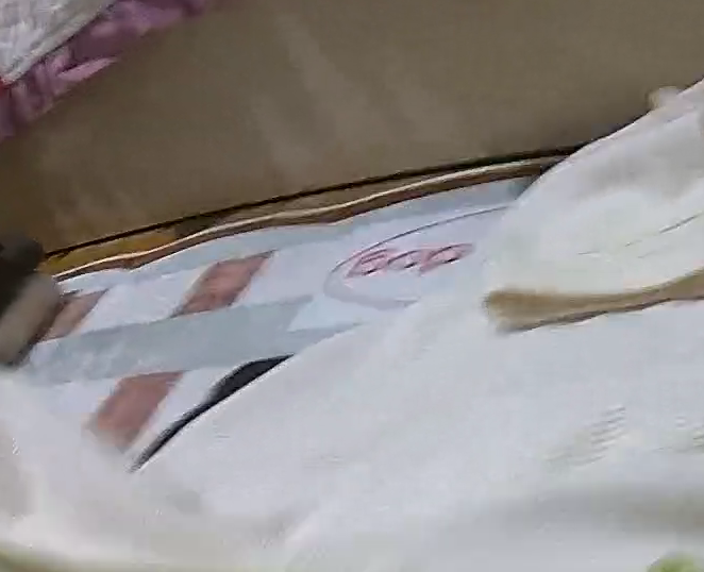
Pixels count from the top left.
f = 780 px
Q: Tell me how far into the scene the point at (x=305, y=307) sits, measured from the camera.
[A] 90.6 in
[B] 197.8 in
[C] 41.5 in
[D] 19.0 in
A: D
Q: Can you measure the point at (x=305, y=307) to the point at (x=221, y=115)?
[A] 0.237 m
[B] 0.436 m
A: A
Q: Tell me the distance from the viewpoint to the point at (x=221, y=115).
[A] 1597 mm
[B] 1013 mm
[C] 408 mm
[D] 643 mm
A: D
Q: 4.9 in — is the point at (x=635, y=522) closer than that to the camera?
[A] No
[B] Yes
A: A
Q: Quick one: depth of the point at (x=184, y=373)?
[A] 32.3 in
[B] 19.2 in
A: B
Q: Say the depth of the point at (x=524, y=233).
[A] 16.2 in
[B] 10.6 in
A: A
